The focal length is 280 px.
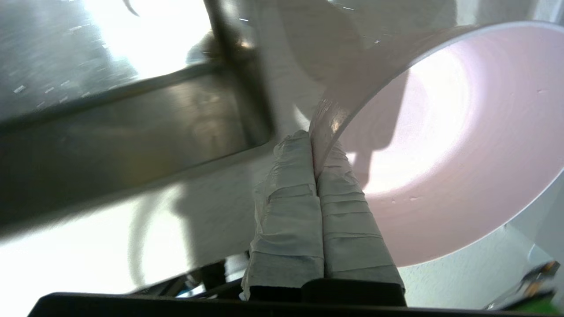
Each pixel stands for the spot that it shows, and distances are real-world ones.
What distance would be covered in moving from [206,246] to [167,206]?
58 mm

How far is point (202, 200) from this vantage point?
234 mm

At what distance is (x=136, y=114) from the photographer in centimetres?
34.9

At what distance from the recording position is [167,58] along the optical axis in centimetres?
35.9

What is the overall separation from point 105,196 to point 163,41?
0.719ft

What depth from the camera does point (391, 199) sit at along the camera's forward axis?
19.1 cm

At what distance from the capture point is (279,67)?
0.192 m

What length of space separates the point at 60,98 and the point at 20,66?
0.156ft

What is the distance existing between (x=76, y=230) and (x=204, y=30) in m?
0.265

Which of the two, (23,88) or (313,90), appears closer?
(313,90)

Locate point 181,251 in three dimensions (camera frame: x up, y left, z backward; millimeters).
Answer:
(-82, 92, -255)

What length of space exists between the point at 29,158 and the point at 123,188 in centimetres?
16.6

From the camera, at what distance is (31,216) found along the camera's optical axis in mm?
212

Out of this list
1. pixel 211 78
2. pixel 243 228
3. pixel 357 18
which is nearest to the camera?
pixel 357 18

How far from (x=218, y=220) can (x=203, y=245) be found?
0.032 metres

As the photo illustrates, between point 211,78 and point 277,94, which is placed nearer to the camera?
point 277,94

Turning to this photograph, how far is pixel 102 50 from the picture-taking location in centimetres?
33.7

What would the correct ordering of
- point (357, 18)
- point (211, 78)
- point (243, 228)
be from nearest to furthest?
point (357, 18) → point (243, 228) → point (211, 78)

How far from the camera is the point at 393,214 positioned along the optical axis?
186 millimetres

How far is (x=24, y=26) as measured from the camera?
307mm

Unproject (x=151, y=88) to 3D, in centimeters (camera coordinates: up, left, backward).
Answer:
(9.3, 17.1, -36.7)

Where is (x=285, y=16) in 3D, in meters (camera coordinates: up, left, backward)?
(0.089, -0.002, -0.176)

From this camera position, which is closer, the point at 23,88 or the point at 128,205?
the point at 128,205
